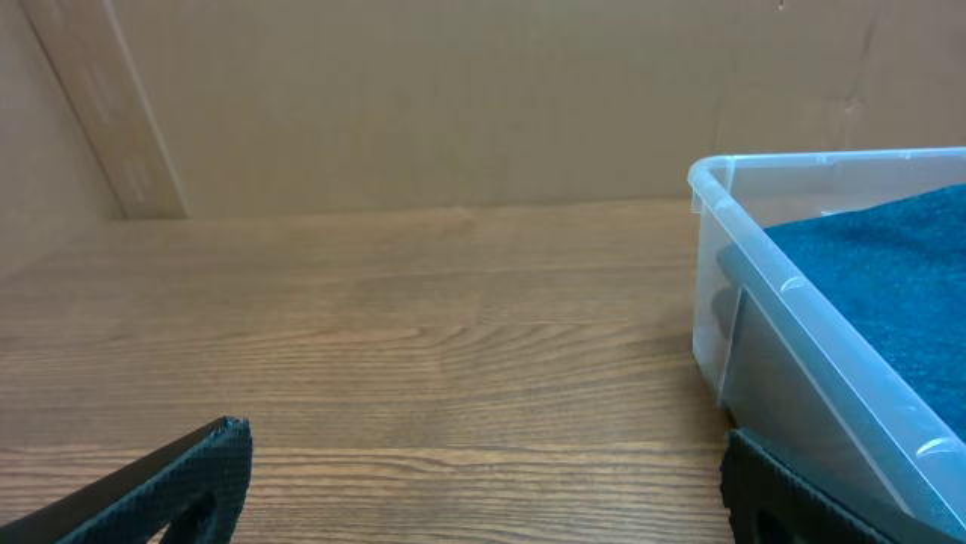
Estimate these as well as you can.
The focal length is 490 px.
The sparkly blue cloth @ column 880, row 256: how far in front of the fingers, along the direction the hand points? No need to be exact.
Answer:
In the pointing direction, the distance still to close between the jaws and the sparkly blue cloth @ column 880, row 256 is 0.16 m.
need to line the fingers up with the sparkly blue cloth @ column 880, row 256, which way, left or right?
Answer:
Measured against the claw, the sparkly blue cloth @ column 880, row 256 lies right.
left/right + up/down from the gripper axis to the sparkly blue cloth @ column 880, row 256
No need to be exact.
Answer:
The sideways and vertical offset from the gripper's axis to the sparkly blue cloth @ column 880, row 256 is 0.20 m right and 0.03 m down.
